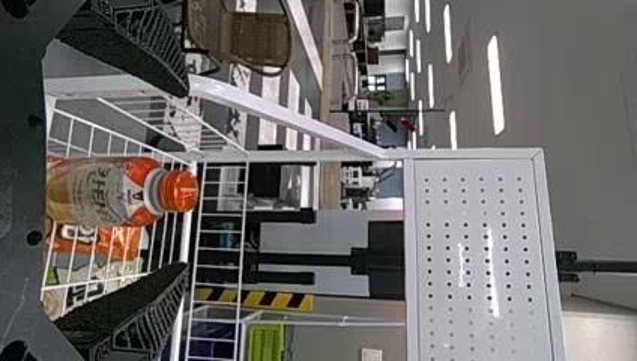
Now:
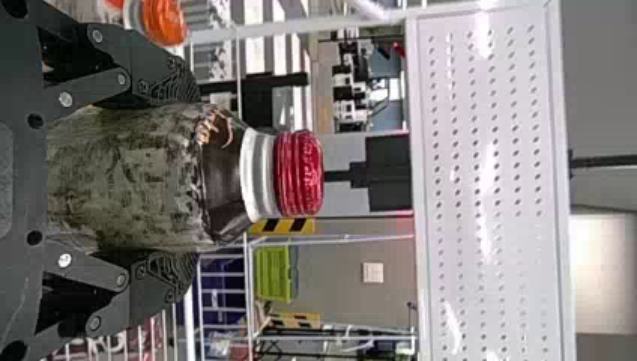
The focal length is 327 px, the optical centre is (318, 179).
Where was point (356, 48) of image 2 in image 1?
[366, 119]
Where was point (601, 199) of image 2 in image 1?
[614, 295]
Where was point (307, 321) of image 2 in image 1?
out of view
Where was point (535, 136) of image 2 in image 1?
[527, 281]
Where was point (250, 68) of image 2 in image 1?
[262, 139]
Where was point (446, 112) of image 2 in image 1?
[440, 250]
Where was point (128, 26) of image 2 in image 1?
[145, 196]
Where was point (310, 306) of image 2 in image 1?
out of view
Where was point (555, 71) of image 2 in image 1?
[543, 219]
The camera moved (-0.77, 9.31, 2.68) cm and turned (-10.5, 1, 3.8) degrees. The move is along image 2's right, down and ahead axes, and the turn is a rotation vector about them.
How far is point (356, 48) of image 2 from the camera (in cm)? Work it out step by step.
Same point in image 1: (366, 119)
Lens distortion: small
Without the rotation = (366, 119) rotated by (10.5, -1, -3.8) degrees = (356, 51)
Parallax in y = 51 − 48 = 3 px, too small to triangulate
Depth by eye ≈ 865.7 cm
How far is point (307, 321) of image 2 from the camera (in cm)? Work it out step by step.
Same point in image 1: out of view, so can't triangulate
Depth by eye ≈ 205.8 cm
